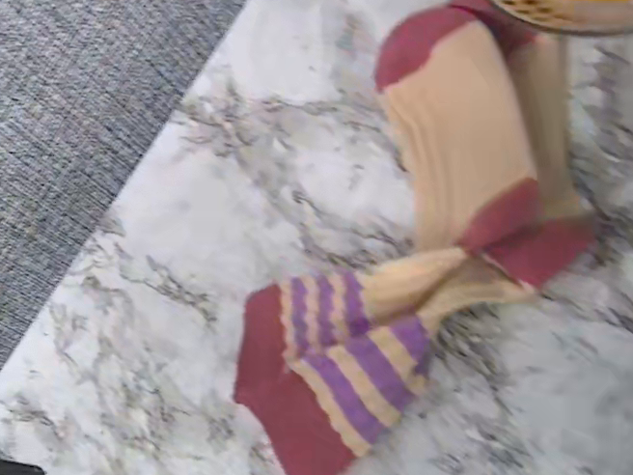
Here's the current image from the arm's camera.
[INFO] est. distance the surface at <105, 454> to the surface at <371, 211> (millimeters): 256
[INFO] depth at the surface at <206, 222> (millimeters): 533
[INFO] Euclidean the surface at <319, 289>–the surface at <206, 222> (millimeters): 157
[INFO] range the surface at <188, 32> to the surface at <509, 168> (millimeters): 354
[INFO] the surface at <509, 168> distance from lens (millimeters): 412
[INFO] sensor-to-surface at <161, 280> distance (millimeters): 529
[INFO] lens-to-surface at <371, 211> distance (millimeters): 468
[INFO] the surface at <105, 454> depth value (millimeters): 478
